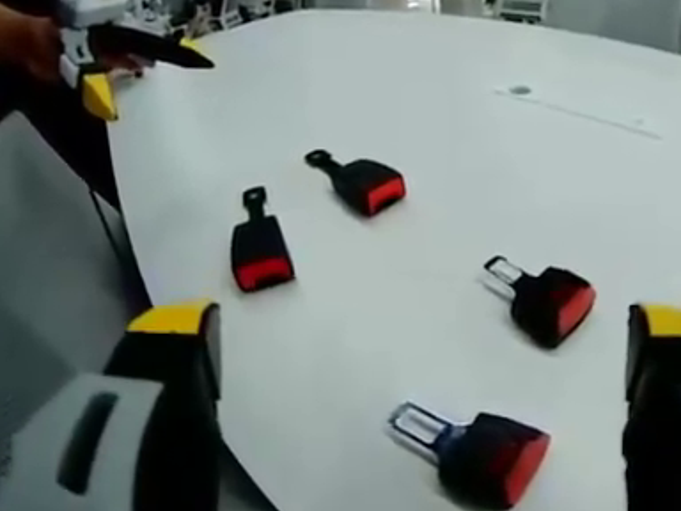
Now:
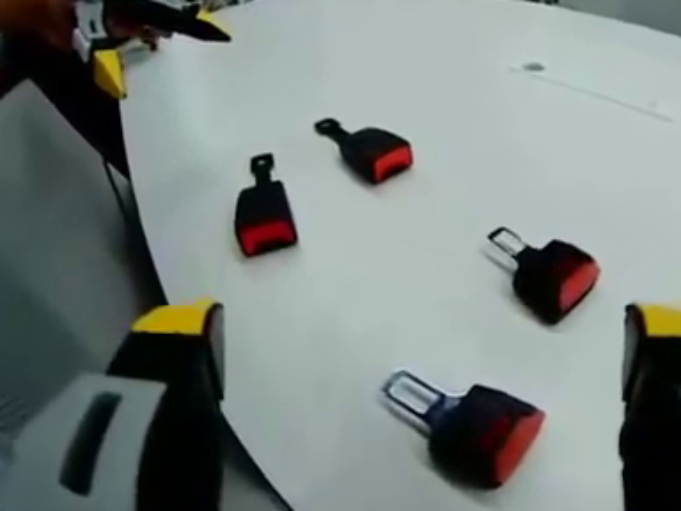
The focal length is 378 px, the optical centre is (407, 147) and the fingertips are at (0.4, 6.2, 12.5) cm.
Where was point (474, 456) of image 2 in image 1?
[484, 481]
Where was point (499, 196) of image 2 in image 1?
[492, 223]
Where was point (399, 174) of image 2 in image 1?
[393, 206]
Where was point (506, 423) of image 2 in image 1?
[513, 448]
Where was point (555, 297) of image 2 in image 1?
[554, 323]
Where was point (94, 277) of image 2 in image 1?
[90, 313]
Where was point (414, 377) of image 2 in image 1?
[420, 408]
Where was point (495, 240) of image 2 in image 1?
[491, 269]
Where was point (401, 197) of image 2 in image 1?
[395, 229]
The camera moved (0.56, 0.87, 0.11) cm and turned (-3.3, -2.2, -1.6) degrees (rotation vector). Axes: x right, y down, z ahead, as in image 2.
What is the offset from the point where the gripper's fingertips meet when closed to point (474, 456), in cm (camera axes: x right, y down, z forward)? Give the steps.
Match in image 1: (484, 481)
Lens distortion: too large to triangulate
Depth by eye ~ 13.2 cm
Right of the camera ~ 3.2 cm
Down from the camera ~ 14.7 cm
From the fingertips = (right, down, depth) - fingertips = (3.2, 14.7, 13.2) - (0.4, 6.2, 12.5) = (2.8, 8.5, 0.7) cm
Would the fingertips close on that exact spot? no
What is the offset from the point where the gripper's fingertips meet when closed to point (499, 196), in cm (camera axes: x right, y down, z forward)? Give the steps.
Match in image 1: (492, 223)
Lens distortion: small
With the camera's turn undone = (492, 223) rotated by (3.3, 2.2, 1.6) degrees = (505, 204)
Parallax in y = 204 - 196 = 8 px, too small to triangulate
Depth by eye ~ 33.8 cm
Right of the camera ~ 8.4 cm
Down from the camera ~ 4.5 cm
From the fingertips = (right, down, depth) - fingertips = (8.4, 4.5, 33.8) - (0.4, 6.2, 12.5) = (8.0, -1.7, 21.3) cm
Would the fingertips close on that exact spot? no
